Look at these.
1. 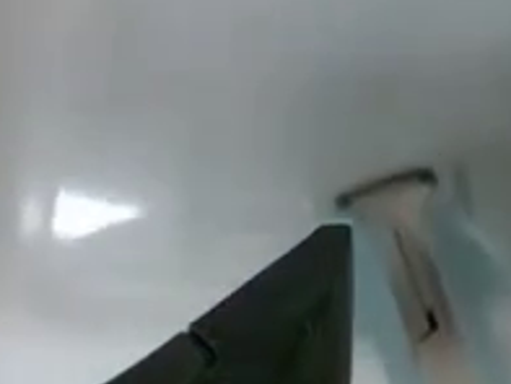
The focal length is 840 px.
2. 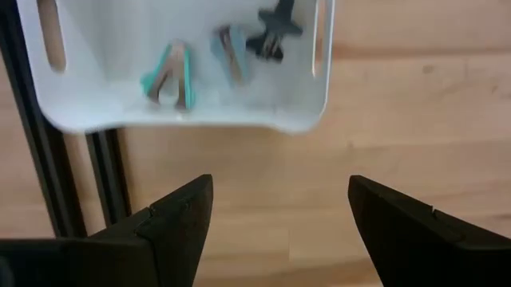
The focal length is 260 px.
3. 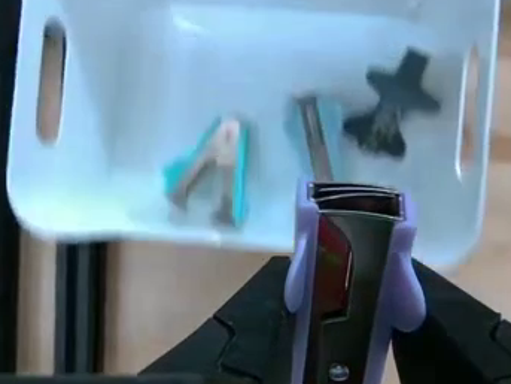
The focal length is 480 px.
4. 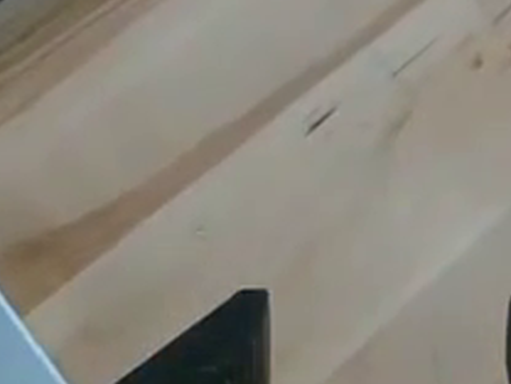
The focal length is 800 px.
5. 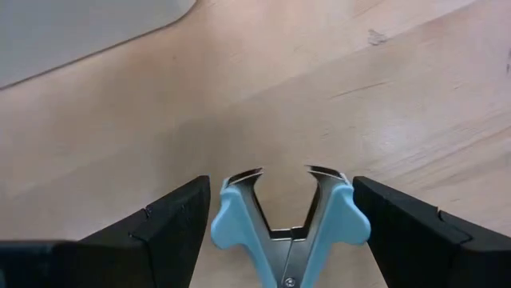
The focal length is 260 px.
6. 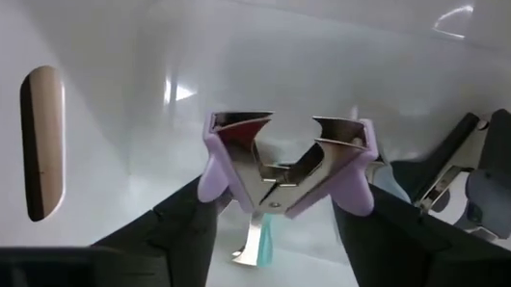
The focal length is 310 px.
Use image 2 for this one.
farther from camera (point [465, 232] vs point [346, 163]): Point [346, 163]
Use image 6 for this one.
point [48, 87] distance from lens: 0.110 m
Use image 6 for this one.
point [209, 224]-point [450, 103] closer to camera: Point [209, 224]
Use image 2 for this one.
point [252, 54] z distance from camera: 0.250 m
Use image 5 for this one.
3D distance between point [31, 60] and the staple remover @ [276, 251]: 0.145 m
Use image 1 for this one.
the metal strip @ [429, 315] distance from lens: 0.169 m
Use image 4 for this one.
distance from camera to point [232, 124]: 0.312 m
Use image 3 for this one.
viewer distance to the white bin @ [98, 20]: 0.261 m
